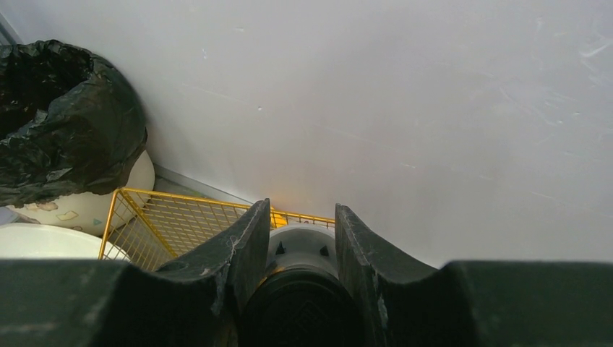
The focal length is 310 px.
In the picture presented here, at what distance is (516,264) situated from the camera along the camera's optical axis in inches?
1.35

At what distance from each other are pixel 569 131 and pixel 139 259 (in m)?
0.577

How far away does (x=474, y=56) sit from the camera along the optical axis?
0.808 ft

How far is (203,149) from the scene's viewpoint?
537mm

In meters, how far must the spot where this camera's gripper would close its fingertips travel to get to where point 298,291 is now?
0.063

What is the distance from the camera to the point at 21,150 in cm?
35.7

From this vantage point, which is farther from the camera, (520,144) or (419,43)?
(520,144)

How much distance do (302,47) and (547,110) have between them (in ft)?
0.726

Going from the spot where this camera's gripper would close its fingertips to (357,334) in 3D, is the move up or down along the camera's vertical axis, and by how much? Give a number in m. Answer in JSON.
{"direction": "down", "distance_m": 0.025}

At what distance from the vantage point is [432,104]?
0.292 m

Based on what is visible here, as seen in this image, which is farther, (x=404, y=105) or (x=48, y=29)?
(x=48, y=29)

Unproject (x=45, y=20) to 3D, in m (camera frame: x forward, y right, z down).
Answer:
(0.462, -0.391, -0.229)

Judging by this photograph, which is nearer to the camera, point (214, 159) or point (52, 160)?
point (52, 160)

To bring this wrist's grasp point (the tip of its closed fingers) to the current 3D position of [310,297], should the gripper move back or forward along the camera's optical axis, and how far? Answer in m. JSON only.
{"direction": "back", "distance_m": 0.061}

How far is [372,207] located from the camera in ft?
1.461

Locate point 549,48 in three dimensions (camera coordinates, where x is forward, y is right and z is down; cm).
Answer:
(22.2, 17.2, -9.0)

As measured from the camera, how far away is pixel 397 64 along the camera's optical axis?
279mm

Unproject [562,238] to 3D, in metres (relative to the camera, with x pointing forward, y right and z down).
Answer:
(0.339, 0.278, 0.070)

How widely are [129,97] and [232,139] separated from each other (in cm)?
17.4

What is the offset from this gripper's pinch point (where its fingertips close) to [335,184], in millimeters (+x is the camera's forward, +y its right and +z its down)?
(297, 42, -2)

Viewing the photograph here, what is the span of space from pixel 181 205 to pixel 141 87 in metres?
0.224

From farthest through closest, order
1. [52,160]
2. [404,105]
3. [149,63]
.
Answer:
[149,63], [52,160], [404,105]

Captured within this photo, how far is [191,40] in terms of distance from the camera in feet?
1.203

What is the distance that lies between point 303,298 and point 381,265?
27 mm

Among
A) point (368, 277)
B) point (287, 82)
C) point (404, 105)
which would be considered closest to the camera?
point (368, 277)

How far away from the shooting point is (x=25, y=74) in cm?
49.6

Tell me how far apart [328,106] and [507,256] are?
0.299 metres
